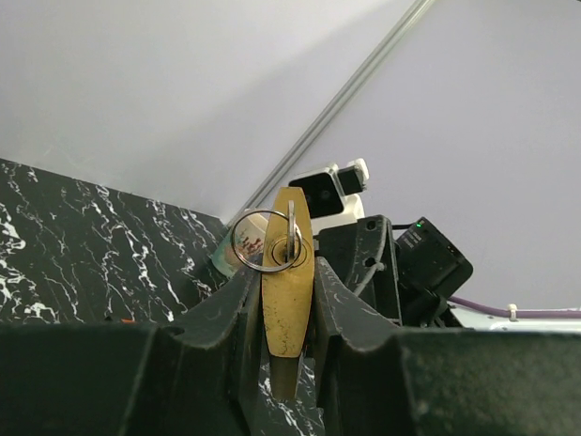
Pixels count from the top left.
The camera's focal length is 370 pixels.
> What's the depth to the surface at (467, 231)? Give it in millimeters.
809 millimeters
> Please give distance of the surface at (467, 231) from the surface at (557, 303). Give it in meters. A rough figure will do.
0.21 meters
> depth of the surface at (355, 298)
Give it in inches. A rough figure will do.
4 inches
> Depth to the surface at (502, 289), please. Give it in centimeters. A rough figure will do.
76 centimeters
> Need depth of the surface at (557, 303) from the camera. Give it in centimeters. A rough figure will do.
71 centimeters
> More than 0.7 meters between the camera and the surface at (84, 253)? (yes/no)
no
